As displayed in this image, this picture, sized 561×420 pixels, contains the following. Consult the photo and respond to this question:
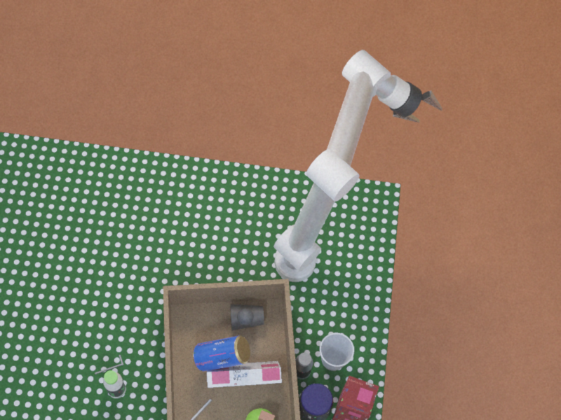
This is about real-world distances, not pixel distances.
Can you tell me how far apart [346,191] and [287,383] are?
1.727ft

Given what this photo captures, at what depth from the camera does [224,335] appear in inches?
94.69

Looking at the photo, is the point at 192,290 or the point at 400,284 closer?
the point at 192,290

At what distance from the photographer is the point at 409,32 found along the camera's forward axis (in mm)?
3598

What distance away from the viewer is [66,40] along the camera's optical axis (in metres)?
3.519

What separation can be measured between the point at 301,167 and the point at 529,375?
101.6cm

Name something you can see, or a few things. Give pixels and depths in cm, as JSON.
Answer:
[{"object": "bottle", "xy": [303, 365], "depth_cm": 227.5}, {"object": "cup", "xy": [336, 351], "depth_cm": 240.2}]

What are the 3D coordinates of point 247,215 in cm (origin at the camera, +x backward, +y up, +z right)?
(-253.7, -1.4, -8.6)

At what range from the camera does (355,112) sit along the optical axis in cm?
221.8

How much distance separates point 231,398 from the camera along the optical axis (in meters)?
2.345

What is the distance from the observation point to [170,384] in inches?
87.96

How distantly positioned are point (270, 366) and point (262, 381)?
44mm

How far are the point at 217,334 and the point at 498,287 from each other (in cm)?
120.1

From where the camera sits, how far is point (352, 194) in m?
2.574

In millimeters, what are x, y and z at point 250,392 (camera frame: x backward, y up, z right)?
(-2353, -440, -72)

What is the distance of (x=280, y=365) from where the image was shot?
238.2 centimetres

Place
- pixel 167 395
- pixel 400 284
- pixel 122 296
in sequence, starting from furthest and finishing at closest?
pixel 400 284
pixel 122 296
pixel 167 395

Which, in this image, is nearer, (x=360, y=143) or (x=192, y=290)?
(x=192, y=290)
